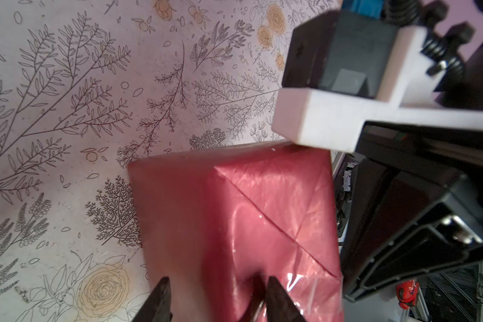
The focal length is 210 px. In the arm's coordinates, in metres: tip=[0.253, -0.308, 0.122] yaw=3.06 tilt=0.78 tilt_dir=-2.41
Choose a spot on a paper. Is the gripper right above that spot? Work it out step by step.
Paper: pixel (270, 203)
Where the gripper would land: (217, 289)
Gap right in the image ≈ 0.014 m
Gap up in the image ≈ 0.035 m
Image right, in the arm's axes = (cos(yaw), sin(yaw)) = (cos(3.06), sin(3.06)) = (-0.997, 0.082)
Image up, in the arm's axes = (-sin(yaw), cos(yaw)) = (-0.082, -0.997)
Move = gap right × image right + gap up × image up = 0.014 × (-0.997, 0.082) + 0.035 × (-0.082, -0.997) = (-0.017, -0.034) m
Goal = tip + move = (0.253, -0.308) + (-0.017, -0.034) = (0.236, -0.342) m
Length of the move = √((-0.017)² + (-0.034)²) = 0.038 m
Lined up (within 0.02 m)? 0.038 ≥ 0.02, so no
